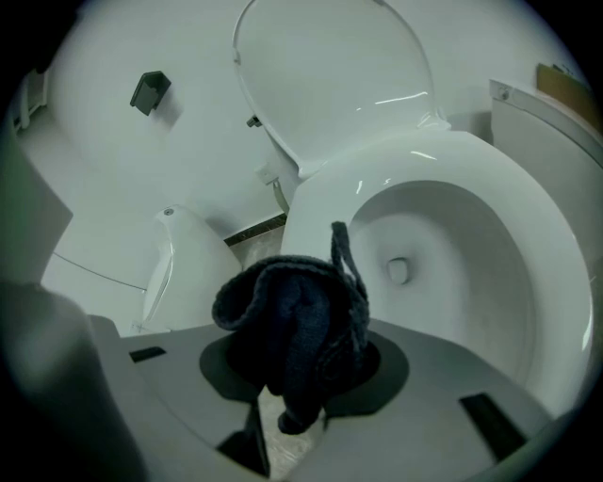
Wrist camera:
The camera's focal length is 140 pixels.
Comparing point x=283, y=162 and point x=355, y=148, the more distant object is point x=283, y=162.
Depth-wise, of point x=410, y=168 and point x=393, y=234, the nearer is point x=410, y=168.
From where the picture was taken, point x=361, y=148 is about 0.228 metres away.
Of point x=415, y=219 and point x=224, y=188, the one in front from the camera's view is point x=415, y=219.
